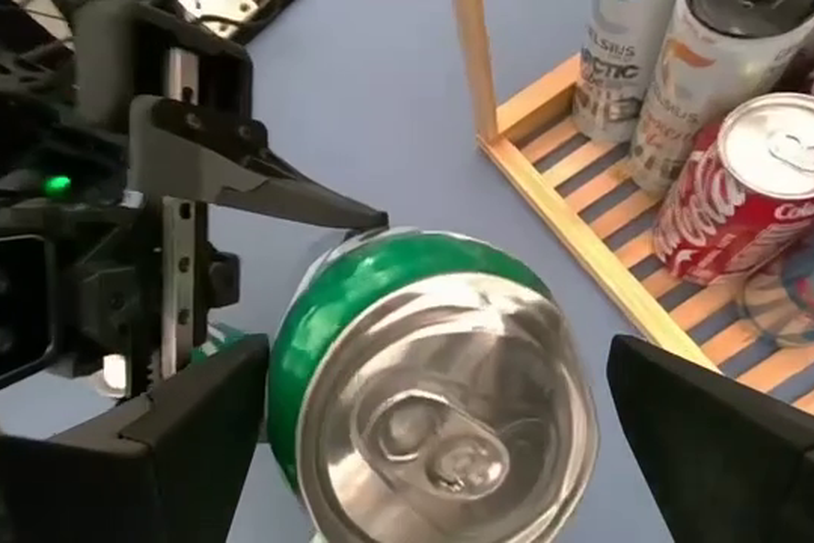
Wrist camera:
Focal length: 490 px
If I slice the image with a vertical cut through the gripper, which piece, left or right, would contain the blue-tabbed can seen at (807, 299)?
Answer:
Right.
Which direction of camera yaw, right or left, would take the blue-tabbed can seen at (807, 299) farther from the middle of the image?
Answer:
Left.
